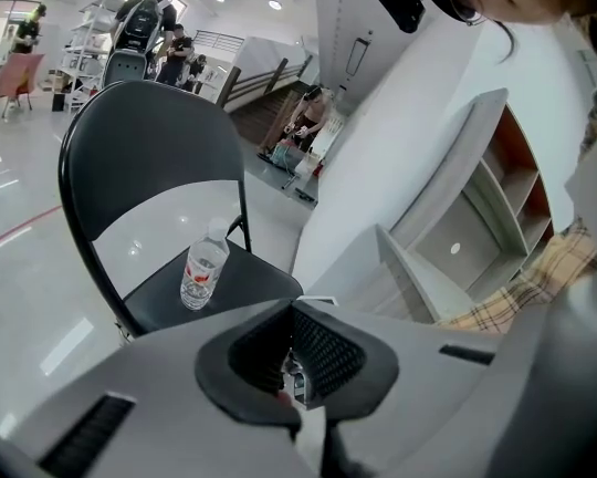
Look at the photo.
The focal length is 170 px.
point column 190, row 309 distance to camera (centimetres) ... 33
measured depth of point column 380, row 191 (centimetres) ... 58
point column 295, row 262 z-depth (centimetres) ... 126
